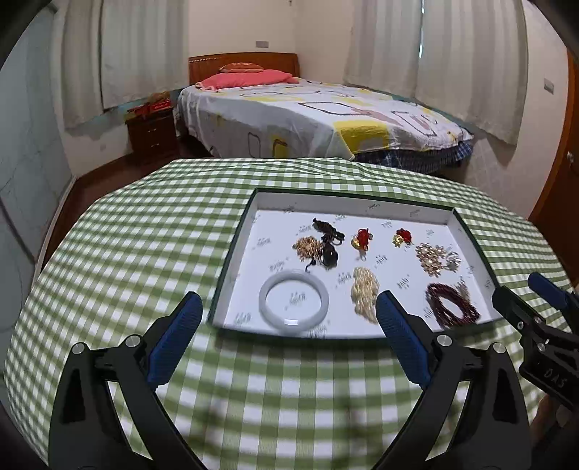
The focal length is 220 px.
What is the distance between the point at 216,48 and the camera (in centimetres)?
167.0

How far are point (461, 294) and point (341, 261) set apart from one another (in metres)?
0.17

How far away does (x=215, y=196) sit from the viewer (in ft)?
1.19

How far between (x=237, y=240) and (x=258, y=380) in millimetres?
150

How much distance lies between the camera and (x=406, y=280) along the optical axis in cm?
23.6

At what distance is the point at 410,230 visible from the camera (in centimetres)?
30.3

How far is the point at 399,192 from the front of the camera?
1.207 feet

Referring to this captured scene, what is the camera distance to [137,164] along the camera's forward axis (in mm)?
1665

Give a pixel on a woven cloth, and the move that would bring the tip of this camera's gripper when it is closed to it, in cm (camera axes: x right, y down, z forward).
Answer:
(127,253), offset (-23.4, -0.6, 12.8)

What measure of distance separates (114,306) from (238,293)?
15.9cm

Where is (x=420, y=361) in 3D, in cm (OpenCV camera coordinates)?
(4.8, 4.8, 6.2)

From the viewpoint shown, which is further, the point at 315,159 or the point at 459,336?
the point at 315,159

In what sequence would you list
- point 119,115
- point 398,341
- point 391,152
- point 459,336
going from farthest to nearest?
point 119,115, point 391,152, point 459,336, point 398,341

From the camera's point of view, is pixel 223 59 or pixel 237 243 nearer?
pixel 237 243

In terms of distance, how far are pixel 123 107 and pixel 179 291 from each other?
7.638 ft

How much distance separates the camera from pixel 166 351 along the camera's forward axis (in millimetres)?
70

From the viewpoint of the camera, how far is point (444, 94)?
1103 mm

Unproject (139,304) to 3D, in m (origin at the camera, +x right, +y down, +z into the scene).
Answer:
(-0.170, 0.081, 0.202)

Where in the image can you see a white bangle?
(294, 306)
